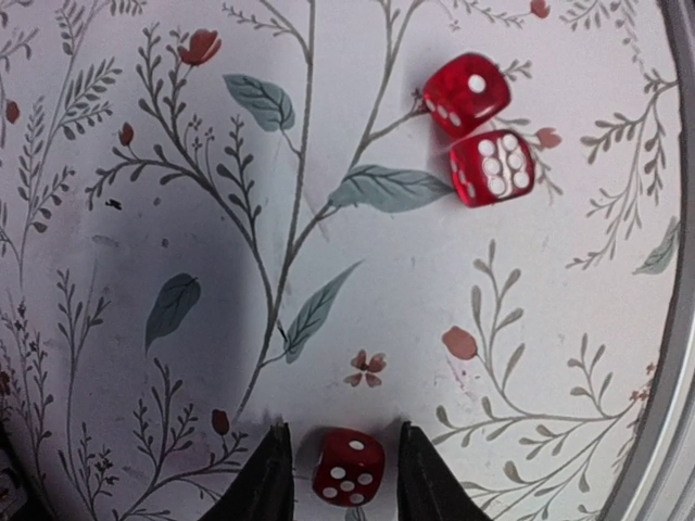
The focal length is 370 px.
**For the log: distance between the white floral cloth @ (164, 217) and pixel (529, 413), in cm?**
11.7 centimetres.

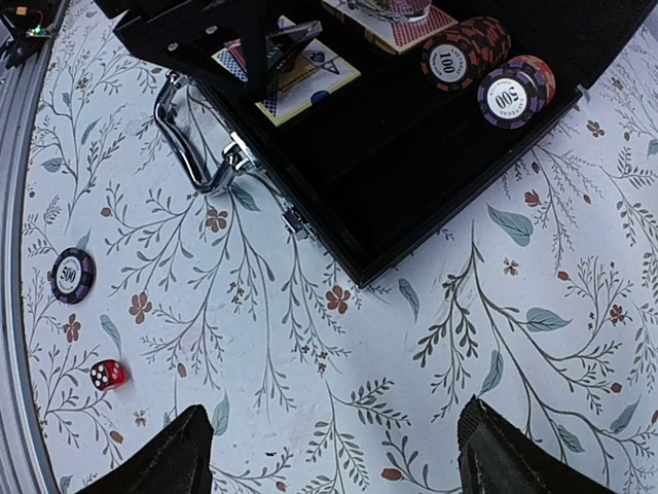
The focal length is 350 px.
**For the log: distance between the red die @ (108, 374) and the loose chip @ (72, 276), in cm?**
7.7 centimetres.

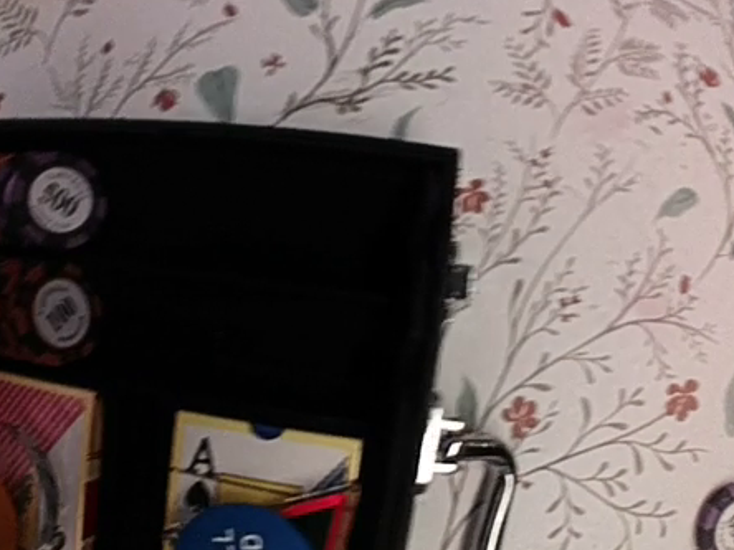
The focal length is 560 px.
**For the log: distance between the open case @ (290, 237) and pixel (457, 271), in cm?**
6.3 centimetres.

